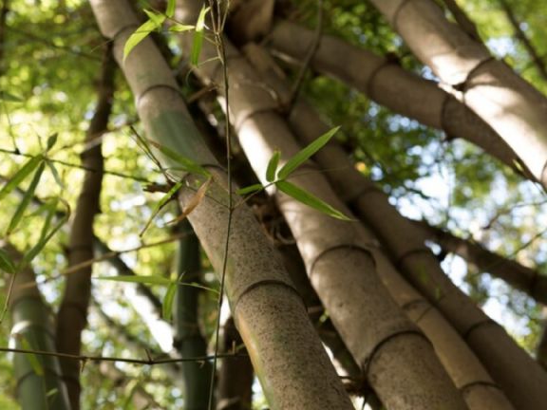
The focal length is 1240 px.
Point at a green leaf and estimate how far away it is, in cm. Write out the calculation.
Location: (140, 280)
Edges: (94, 277), (176, 282)
Size in the image = √((176 − 94)² + (282 − 277)²) = 82 px
Real size ≈ 12.4 cm
Depth = focal length × real size / size in the image = 1240 × 12.4 / 82 = 187.5 cm
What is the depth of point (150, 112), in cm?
209.6
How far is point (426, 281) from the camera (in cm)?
251.3
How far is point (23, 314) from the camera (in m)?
2.644
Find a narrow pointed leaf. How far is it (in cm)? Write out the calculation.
Location: (26, 199)
Edges: (9, 233), (44, 163)
Size in the image = √((44 − 9)² + (233 − 163)²) = 78 px
Real size ≈ 12.5 cm
Depth = focal length × real size / size in the image = 1240 × 12.5 / 78 = 198.7 cm
